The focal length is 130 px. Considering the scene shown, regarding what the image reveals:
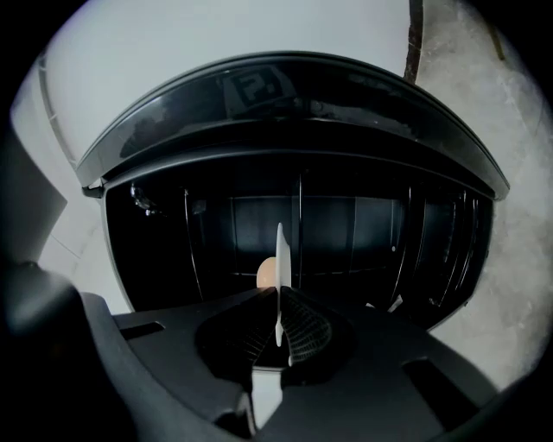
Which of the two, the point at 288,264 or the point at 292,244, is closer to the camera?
the point at 288,264

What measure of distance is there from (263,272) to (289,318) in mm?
51

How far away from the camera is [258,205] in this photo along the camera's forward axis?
0.420 m

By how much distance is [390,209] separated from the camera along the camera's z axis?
40.7 cm

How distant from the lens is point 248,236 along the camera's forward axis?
440 millimetres

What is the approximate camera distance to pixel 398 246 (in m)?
0.413

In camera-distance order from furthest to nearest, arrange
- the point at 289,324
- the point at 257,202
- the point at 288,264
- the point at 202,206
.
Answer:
the point at 257,202, the point at 202,206, the point at 288,264, the point at 289,324

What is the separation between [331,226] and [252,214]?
26.8 centimetres

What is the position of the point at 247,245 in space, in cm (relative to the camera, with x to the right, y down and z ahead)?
(-10.7, 8.5, 44.6)

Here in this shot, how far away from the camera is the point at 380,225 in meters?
0.417

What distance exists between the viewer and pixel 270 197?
0.411 metres

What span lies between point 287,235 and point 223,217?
0.229 m

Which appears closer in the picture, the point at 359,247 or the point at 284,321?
the point at 284,321

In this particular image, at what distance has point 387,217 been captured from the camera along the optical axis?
412 mm

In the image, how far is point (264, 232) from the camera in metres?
0.434

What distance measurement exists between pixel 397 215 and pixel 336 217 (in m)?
0.276

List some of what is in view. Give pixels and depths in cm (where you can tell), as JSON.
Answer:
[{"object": "food", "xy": [266, 273], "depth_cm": 12.5}, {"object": "plate", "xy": [279, 255]}]

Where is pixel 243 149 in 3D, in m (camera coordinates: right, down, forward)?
(-0.032, -0.065, 0.108)
